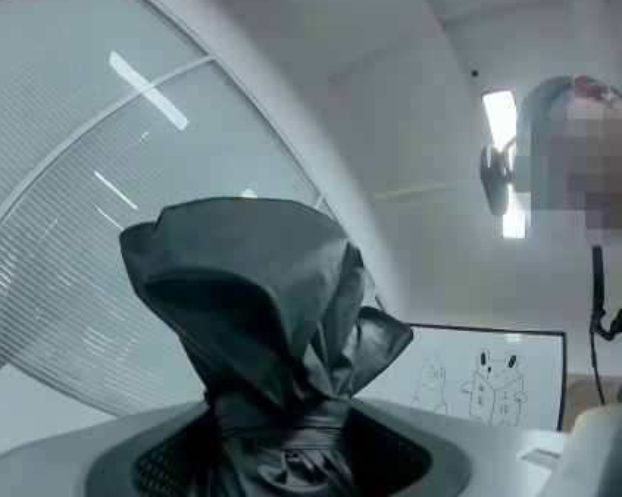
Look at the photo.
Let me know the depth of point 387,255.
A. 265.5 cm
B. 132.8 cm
A
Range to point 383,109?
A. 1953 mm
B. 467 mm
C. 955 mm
A
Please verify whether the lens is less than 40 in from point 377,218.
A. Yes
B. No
B
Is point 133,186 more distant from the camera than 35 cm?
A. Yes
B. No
A
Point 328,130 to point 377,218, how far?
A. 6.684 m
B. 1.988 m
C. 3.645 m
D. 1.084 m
D
